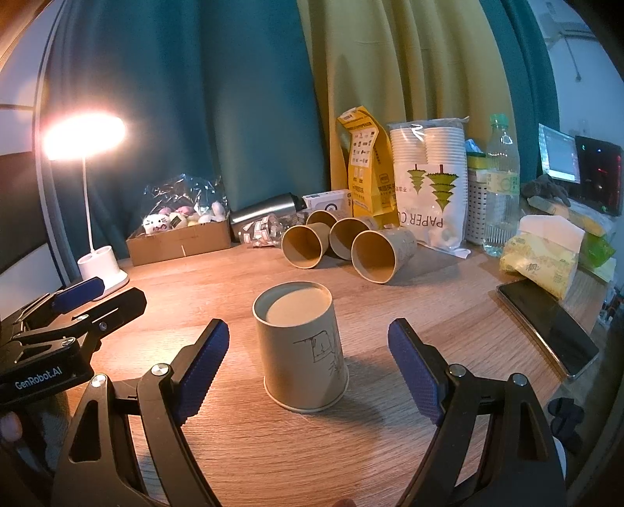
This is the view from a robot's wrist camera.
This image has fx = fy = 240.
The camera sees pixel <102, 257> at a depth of 35.4 centimetres.
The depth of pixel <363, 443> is 12.5 centimetres.
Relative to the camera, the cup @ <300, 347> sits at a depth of 13.7 centimetres.
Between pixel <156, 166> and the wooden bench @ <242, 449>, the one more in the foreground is the wooden bench @ <242, 449>.
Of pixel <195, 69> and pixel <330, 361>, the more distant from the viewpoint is pixel <195, 69>.
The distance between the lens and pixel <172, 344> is 23.3 centimetres.
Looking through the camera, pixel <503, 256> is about 25.8 centimetres away.
